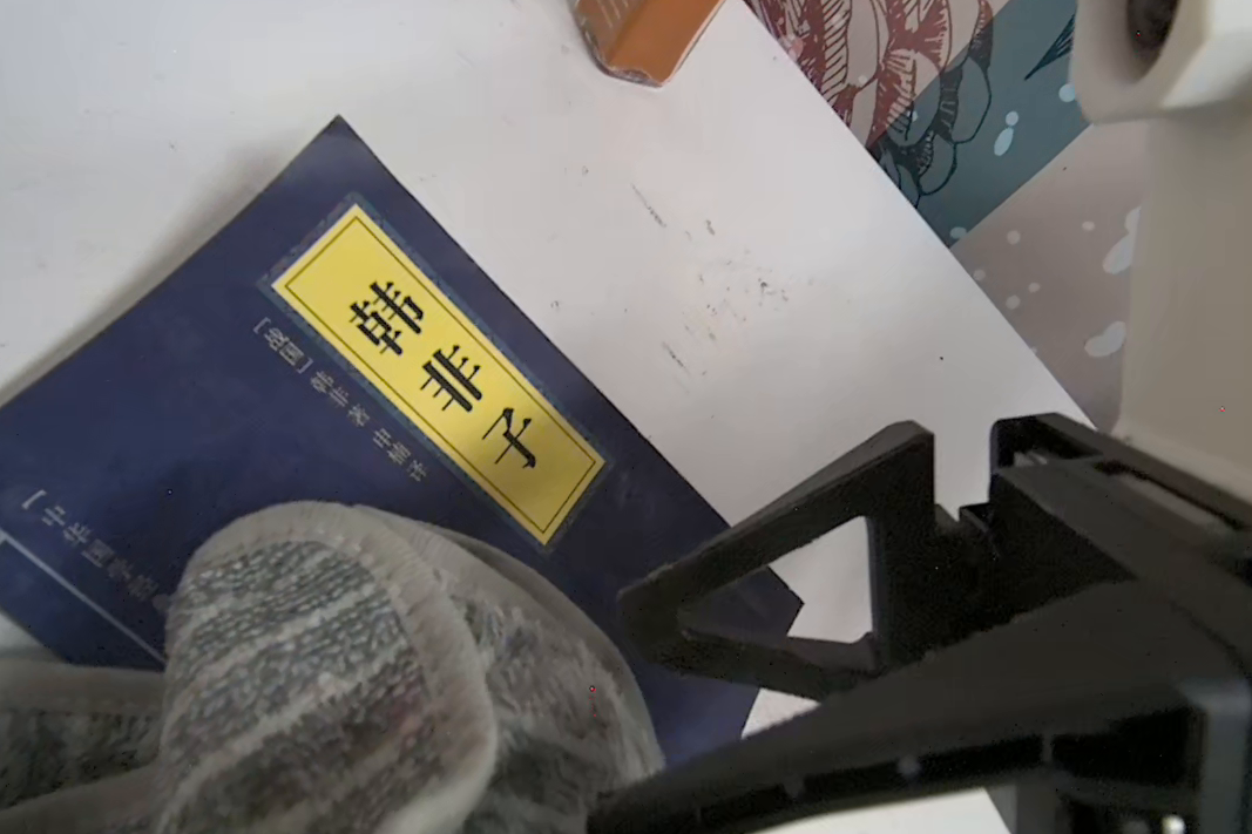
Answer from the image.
Query: If the camera pans steadily, which direction, left or right, keeps the navy book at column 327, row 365 in view the longest?
Result: left
Query: Splitting the photo down the middle, which half would be safe to throw away if the navy book is needed, right or left?
Result: right
